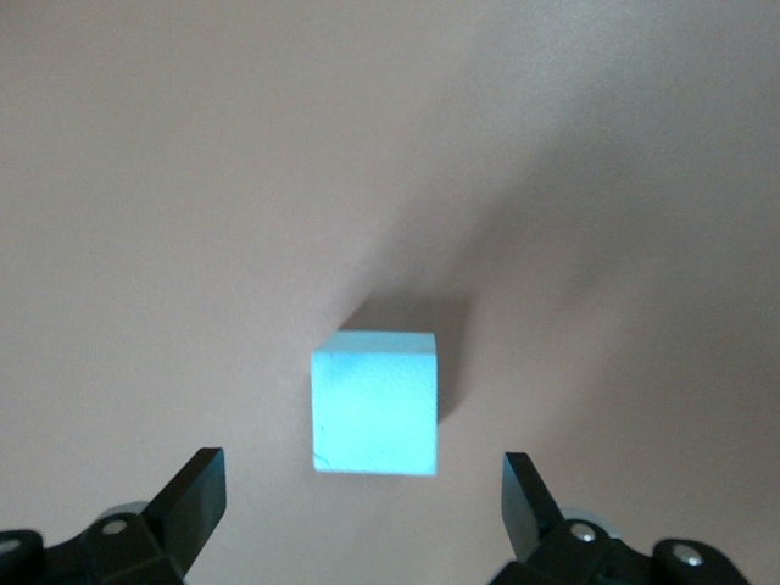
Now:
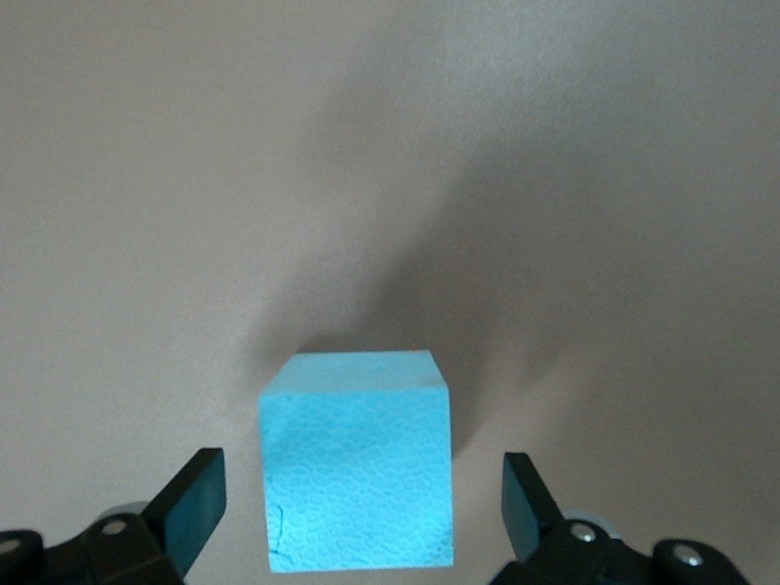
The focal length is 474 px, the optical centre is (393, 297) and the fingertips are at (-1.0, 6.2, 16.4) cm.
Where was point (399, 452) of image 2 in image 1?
[402, 396]
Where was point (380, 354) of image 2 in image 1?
[398, 333]
